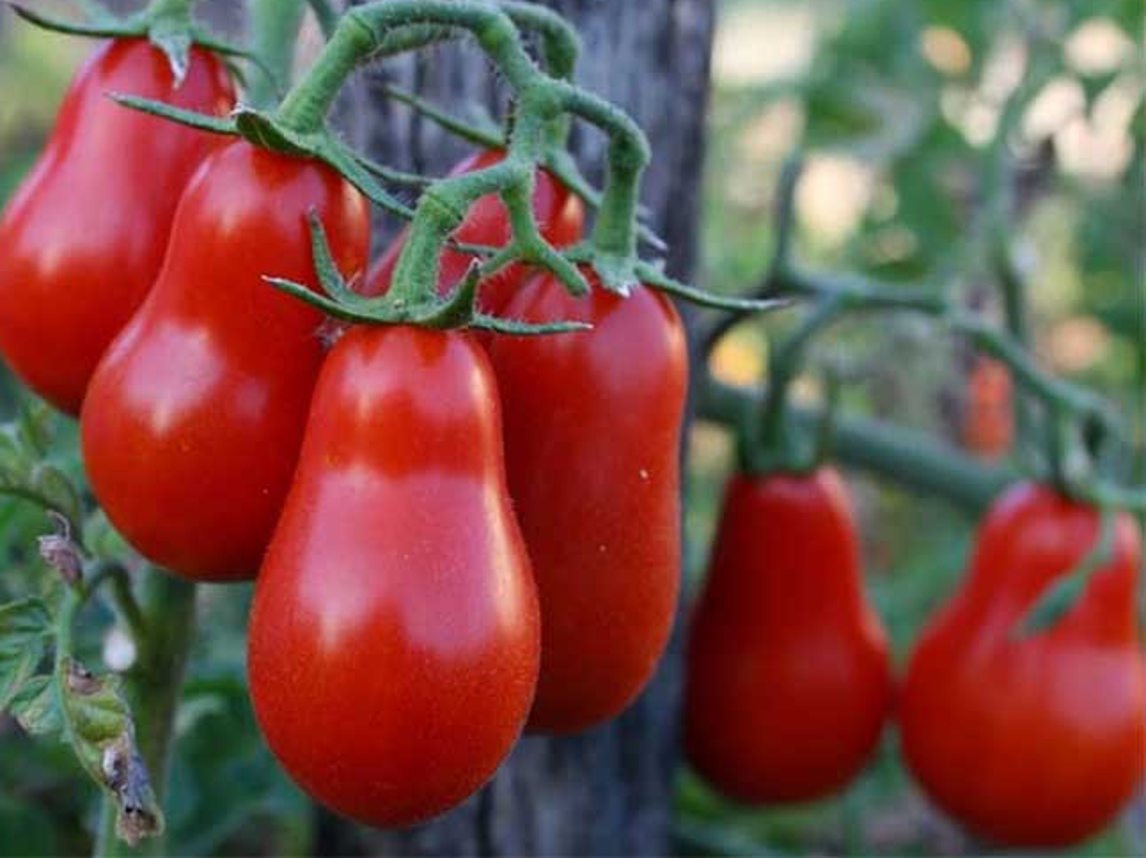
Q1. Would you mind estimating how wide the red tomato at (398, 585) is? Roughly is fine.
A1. 38 mm.

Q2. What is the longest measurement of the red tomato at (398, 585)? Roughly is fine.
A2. 69 mm.

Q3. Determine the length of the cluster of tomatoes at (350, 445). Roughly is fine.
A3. 117 mm.

